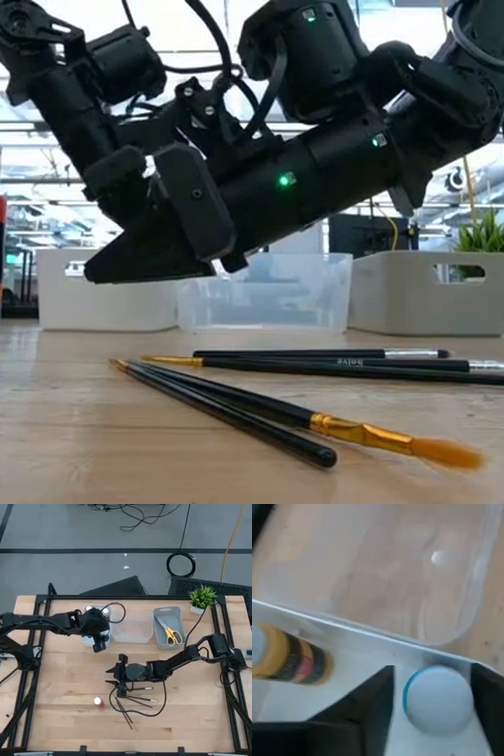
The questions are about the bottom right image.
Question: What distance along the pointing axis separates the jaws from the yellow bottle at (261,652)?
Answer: 1.8cm

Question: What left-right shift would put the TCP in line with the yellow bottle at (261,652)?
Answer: Left by 9.4cm

